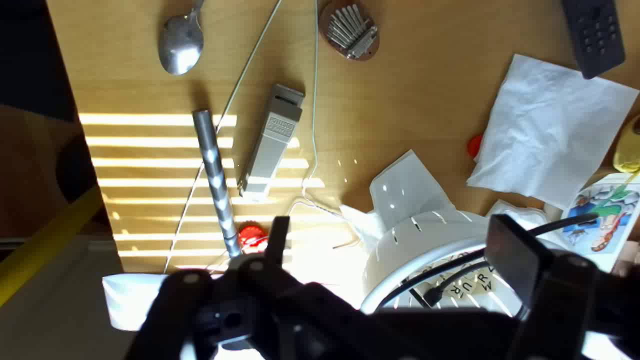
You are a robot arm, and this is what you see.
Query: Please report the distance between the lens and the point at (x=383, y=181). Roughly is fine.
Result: Roughly 47 cm from the viewpoint.
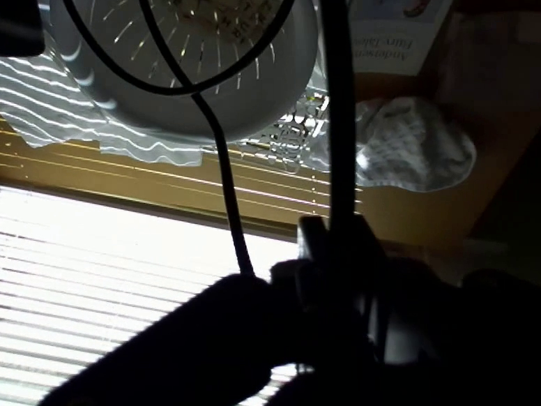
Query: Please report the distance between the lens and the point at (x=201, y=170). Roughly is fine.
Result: Roughly 85 cm from the viewpoint.
